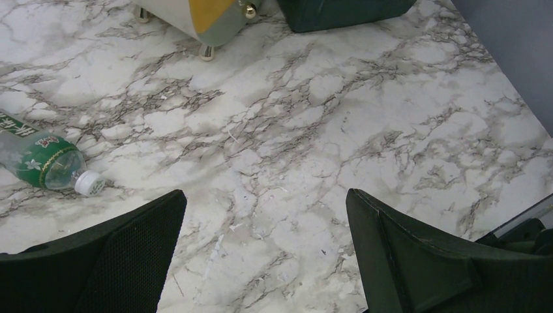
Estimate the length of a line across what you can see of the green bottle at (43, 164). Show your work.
Physical size ~ 6.0 cm
Edges: (34, 185), (57, 136)
Apparent size = sqrt((57 - 34)**2 + (185 - 136)**2) = 54 px
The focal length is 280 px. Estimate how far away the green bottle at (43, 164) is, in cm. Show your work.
Depth = focal length * physical size / apparent size = 280 * 6.0 / 54 = 31.1 cm
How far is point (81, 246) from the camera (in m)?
0.076
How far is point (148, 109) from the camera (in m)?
0.419
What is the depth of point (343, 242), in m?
0.408
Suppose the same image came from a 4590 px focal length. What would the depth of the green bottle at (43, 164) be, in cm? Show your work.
Depth = focal length * physical size / apparent size = 4590 * 6.0 / 54 = 510.0 cm
